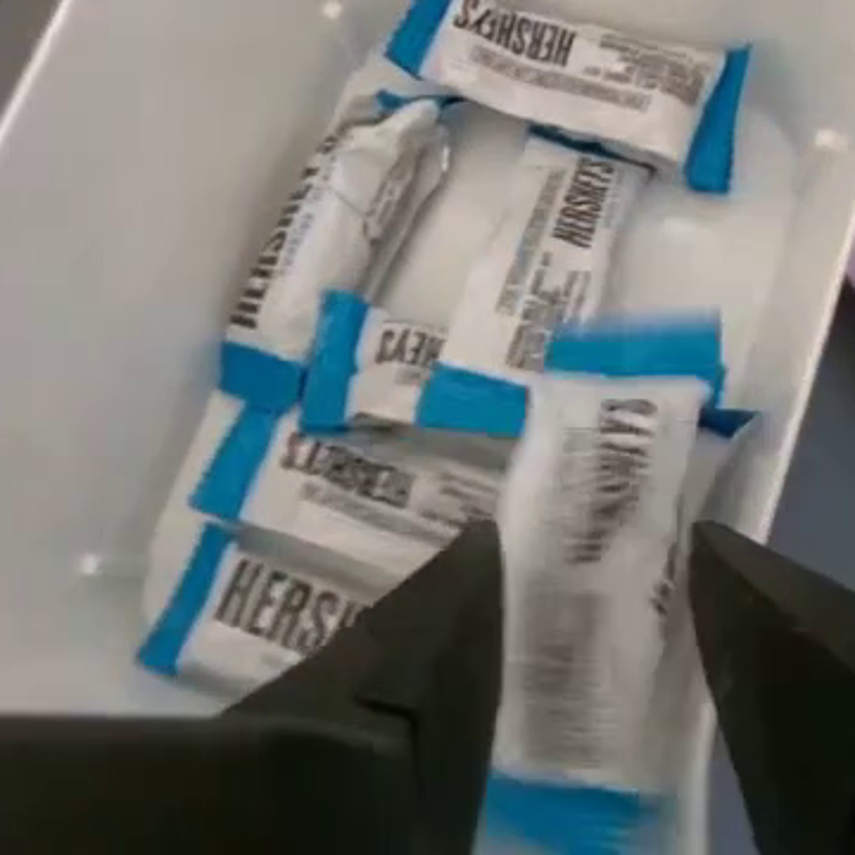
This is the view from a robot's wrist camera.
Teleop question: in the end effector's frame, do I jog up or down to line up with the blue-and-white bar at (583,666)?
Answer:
down
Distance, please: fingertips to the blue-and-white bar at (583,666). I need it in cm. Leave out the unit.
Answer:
2.7
